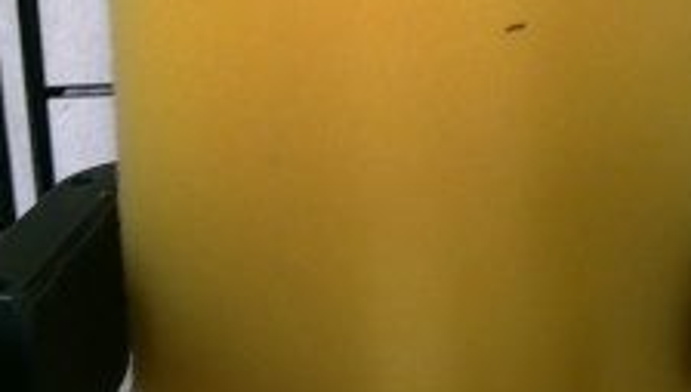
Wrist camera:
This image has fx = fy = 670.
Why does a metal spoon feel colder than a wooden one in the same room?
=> Metal conducts heat away from your hand faster than wood does.
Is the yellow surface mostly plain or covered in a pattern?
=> Mostly plain
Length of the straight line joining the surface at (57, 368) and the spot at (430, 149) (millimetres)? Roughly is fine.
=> 42 mm
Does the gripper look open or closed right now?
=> I can't tell for sure, because only a dark part at the left edge is clearly visible and a yellow surface blocks most of the view.
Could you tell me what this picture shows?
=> A close-up of a plain yellow surface with a small dark mark fills most of the view, with a black part at the lower left and thin dark bars against a pale background behind it.
